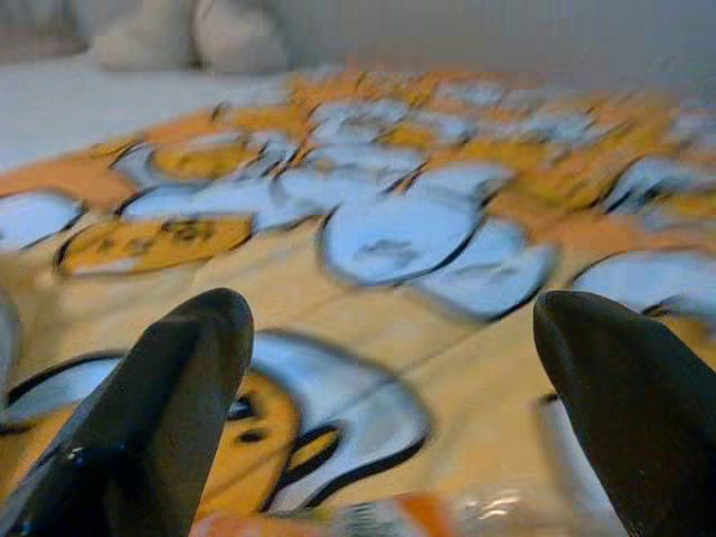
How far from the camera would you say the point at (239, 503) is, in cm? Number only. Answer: 17.6
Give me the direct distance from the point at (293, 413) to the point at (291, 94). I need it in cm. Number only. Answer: 76.5
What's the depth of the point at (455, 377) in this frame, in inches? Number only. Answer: 9.4
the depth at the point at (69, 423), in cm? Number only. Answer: 6.0
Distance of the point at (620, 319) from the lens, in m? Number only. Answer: 0.081
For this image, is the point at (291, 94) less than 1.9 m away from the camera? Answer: Yes
